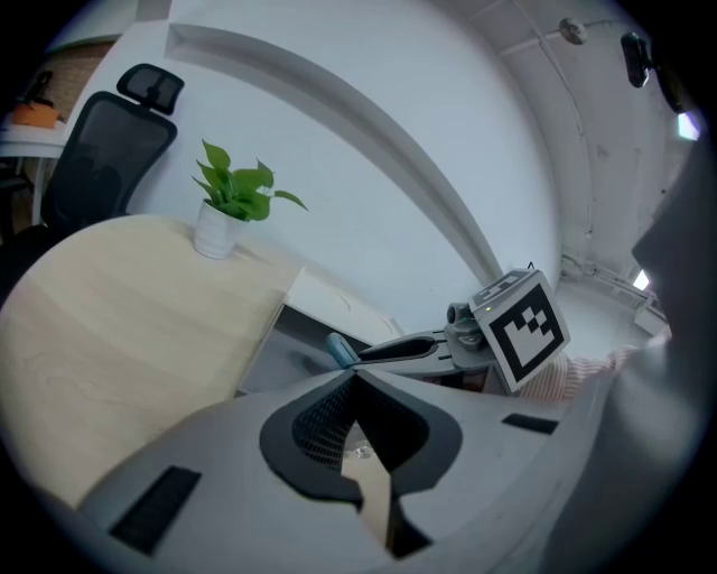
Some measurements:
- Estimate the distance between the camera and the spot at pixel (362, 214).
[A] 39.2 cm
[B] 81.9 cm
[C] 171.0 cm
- B
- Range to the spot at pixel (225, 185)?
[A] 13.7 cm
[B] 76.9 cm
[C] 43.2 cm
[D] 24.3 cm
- D
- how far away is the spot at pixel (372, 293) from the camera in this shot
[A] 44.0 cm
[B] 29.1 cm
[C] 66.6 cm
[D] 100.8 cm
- D
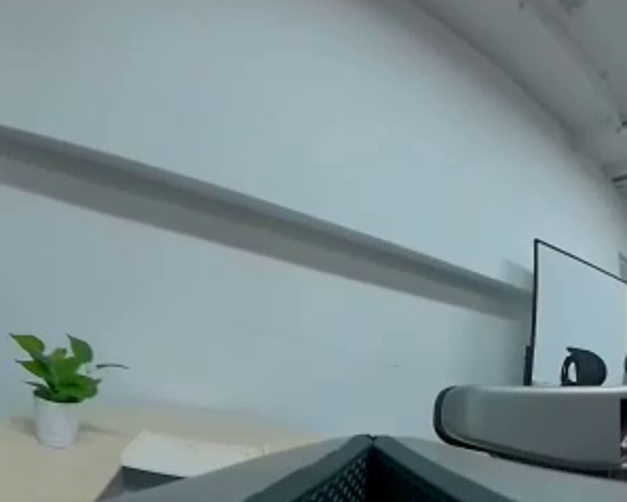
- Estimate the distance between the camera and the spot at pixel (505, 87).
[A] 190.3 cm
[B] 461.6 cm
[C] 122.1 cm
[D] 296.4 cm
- A
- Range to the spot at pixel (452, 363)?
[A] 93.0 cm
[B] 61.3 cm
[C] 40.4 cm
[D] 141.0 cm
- D
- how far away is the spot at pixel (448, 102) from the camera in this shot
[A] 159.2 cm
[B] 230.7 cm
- A
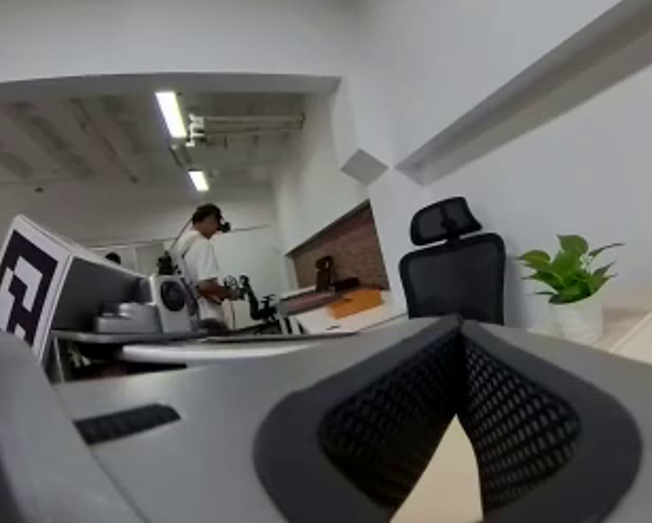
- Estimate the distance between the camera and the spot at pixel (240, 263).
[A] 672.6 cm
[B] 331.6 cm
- A
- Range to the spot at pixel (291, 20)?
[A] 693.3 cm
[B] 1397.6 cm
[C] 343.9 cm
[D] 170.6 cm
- D
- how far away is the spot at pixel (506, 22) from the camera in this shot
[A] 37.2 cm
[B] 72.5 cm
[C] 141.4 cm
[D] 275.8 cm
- B
